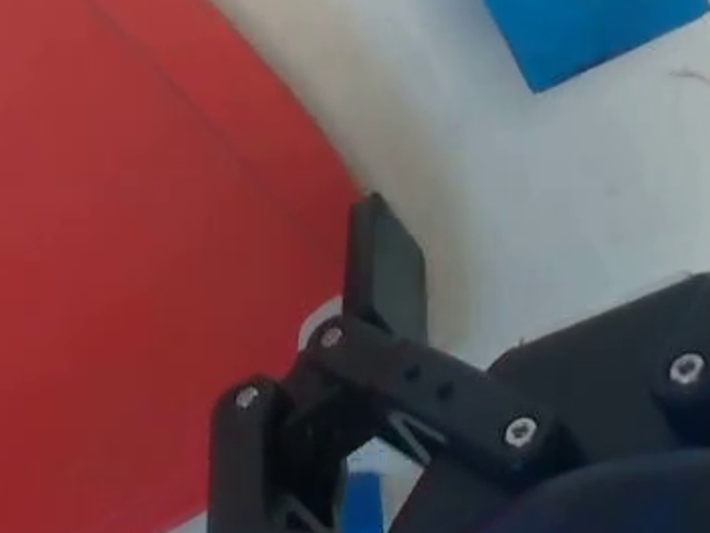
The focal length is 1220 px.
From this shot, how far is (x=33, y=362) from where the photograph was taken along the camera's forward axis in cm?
42.8

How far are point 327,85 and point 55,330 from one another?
130mm

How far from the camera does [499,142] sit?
0.380 meters

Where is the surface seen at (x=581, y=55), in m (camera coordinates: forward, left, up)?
(0.307, -0.057, 0.053)

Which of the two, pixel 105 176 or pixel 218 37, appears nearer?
pixel 218 37

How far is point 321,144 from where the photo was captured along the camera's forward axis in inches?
13.76

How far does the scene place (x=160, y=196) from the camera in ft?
1.273

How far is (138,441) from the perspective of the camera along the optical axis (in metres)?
0.450

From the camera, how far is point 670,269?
0.411m

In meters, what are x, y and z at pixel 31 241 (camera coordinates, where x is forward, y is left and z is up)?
(0.398, 0.103, 0.008)

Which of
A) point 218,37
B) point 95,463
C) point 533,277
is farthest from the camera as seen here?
point 95,463

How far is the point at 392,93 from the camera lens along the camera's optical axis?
0.370 metres

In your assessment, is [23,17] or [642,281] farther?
[642,281]

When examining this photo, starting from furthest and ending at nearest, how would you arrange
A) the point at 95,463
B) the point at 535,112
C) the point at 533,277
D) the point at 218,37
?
the point at 95,463 > the point at 533,277 > the point at 535,112 > the point at 218,37

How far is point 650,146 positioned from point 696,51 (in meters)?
0.034

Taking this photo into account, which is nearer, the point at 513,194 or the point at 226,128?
the point at 226,128

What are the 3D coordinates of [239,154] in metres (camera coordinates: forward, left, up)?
(0.350, 0.033, 0.032)

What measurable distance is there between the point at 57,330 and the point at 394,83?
14.5 cm

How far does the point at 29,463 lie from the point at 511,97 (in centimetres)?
22.4

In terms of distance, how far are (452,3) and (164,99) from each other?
8.9 centimetres

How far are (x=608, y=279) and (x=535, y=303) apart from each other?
0.026 metres

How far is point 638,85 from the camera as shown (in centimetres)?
36.9

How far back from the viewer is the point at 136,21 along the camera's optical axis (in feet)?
1.069
